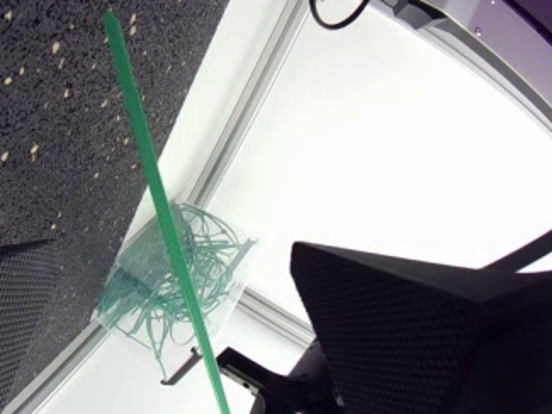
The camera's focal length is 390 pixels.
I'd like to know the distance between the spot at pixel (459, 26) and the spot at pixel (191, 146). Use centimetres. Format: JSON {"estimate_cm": 40.8}
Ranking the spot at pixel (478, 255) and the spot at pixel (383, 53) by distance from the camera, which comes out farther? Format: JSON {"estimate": "spot at pixel (478, 255)"}
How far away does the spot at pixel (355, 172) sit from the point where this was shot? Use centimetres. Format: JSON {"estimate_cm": 76.2}
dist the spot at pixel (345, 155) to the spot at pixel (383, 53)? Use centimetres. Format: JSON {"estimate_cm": 20.9}
